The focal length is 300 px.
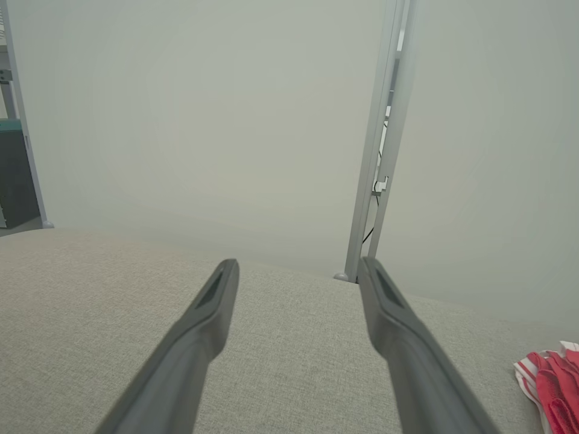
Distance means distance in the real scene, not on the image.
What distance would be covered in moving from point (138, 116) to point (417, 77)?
679 mm

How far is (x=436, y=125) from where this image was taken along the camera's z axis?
0.638 metres

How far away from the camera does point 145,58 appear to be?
75.4 centimetres

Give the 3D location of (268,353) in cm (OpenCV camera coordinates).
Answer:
(-2.2, 13.9, 29.3)

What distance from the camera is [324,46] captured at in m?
0.657

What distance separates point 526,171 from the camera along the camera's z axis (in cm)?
60.8

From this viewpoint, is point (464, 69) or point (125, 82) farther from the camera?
point (125, 82)

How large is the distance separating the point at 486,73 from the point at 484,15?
0.335 ft

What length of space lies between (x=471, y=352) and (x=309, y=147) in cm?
53.4

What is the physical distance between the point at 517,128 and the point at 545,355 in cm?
48.5

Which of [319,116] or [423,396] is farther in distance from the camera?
[319,116]

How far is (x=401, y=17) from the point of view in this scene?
24.21 inches

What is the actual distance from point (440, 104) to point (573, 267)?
1.539 ft

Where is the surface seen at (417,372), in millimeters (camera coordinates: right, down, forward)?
(28, 34, 62)

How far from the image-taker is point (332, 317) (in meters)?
0.367

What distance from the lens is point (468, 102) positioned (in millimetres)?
610

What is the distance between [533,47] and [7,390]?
89.6cm

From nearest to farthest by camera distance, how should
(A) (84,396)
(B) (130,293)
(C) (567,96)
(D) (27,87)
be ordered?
(A) (84,396), (B) (130,293), (C) (567,96), (D) (27,87)

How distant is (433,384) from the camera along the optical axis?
58 mm

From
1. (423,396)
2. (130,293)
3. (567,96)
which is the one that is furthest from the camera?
(567,96)

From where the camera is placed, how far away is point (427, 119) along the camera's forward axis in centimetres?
64.0

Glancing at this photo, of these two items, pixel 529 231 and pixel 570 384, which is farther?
pixel 529 231

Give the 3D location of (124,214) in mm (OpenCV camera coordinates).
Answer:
(-493, -5, 897)
